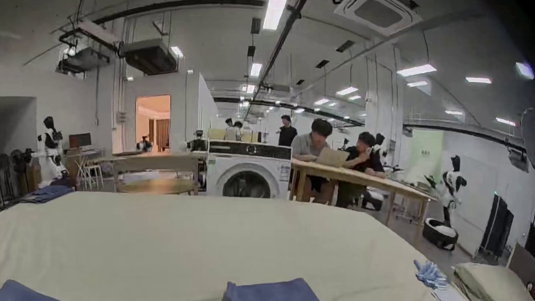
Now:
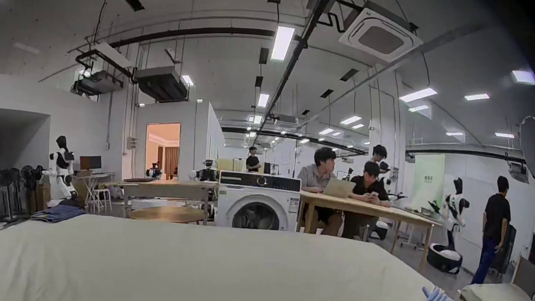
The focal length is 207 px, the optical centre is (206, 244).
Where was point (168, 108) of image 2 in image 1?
[157, 80]
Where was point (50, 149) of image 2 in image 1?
[38, 131]
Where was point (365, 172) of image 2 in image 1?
[360, 142]
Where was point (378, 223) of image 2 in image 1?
[372, 194]
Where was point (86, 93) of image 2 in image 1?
[72, 71]
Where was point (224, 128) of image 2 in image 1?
[216, 99]
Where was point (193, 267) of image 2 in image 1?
[179, 237]
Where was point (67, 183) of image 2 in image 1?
[57, 163]
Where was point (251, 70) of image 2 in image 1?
[242, 40]
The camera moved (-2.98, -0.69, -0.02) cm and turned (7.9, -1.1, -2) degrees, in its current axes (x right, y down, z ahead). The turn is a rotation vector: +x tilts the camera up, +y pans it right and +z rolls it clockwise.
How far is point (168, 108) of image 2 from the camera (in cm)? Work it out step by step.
Match in image 1: (157, 80)
Lens distortion: too large to triangulate
Estimated depth ≈ 545.1 cm
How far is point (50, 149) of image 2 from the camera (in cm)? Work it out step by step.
Match in image 1: (38, 131)
Lens distortion: too large to triangulate
Estimated depth ≈ 358.2 cm
